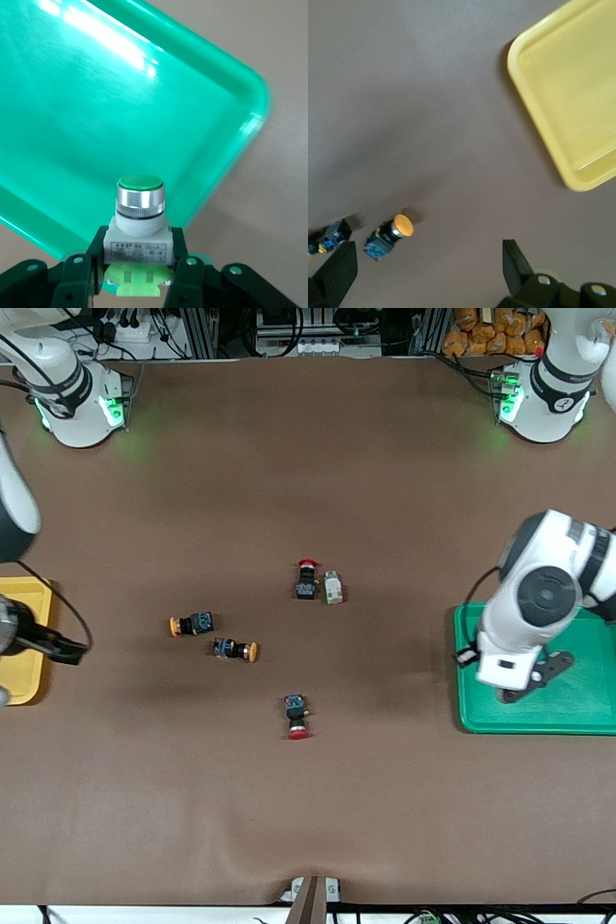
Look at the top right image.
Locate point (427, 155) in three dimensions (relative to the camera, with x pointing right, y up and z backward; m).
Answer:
(-0.053, -0.003, -0.380)

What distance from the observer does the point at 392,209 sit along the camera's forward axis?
40.2cm

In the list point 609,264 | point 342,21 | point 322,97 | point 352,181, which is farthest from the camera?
point 609,264

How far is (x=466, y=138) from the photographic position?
38.0cm

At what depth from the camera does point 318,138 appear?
0.348 metres

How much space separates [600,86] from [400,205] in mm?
361

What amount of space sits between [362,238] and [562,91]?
399 mm

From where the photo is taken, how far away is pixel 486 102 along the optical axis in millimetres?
366

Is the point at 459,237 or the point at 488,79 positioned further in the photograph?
the point at 459,237

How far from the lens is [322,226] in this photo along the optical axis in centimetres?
39.4

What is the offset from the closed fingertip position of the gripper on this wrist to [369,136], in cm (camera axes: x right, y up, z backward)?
(-11.4, 8.6, -19.5)

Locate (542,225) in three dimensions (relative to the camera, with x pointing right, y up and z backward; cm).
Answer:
(14.4, -12.7, -45.3)

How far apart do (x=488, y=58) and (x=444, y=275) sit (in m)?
0.383

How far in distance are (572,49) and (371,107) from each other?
0.296 meters

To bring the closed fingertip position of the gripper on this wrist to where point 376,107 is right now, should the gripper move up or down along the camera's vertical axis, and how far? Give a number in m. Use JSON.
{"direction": "up", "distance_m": 0.127}

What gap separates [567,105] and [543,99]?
0.039 m

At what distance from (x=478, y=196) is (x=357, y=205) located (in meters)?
0.199

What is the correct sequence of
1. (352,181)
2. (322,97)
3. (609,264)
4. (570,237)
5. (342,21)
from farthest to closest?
(609,264), (570,237), (352,181), (322,97), (342,21)

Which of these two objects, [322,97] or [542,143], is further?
[542,143]

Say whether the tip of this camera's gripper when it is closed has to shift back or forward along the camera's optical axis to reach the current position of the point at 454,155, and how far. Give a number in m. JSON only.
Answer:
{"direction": "forward", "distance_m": 0.223}

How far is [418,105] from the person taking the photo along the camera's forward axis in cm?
35.3

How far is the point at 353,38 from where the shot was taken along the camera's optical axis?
1.027 ft

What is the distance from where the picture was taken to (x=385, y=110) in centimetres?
34.9

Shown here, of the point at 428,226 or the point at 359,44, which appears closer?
the point at 359,44

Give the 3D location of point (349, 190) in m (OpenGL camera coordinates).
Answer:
(-0.178, -0.057, -0.381)

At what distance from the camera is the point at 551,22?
32.4 centimetres

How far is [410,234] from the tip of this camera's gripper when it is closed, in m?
0.243
